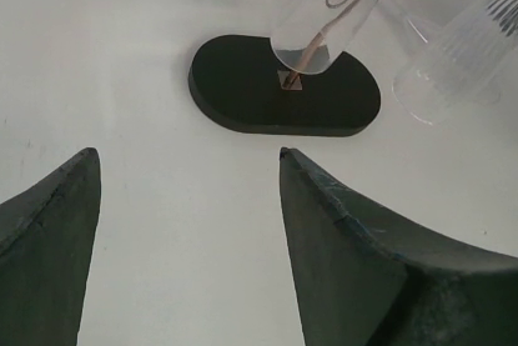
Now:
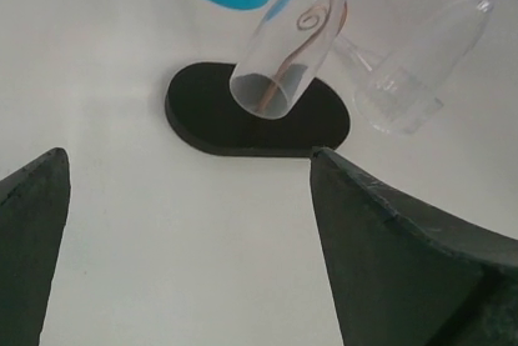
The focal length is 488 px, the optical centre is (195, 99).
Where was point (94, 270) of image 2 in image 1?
[114, 246]
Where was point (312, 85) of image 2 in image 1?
[340, 59]
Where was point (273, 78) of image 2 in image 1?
[304, 51]
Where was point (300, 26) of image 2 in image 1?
[329, 3]
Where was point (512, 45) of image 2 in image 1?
out of view
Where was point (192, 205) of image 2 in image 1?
[215, 182]
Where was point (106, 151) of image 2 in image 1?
[128, 126]
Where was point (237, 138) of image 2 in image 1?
[263, 114]
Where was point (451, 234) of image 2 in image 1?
on the gripper
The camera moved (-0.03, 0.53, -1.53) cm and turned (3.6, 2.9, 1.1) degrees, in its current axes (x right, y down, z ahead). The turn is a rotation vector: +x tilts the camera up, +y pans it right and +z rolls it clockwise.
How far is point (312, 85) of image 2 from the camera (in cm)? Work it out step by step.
In image 1: (340, 59)
Lens distortion: small
Without the rotation = (340, 59) rotated by (-3.6, -2.9, -1.1) degrees = (313, 88)
Shift in y = 88 - 85 = 3 px, too small to triangulate
Depth ≈ 59.3 cm
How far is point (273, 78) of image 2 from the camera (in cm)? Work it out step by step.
In image 1: (304, 51)
Lens distortion: small
Without the rotation = (304, 51) rotated by (-3.6, -2.9, -1.1) degrees = (277, 80)
Shift in x = 277 - 273 = 4 px, too small to triangulate
Depth ≈ 38.0 cm
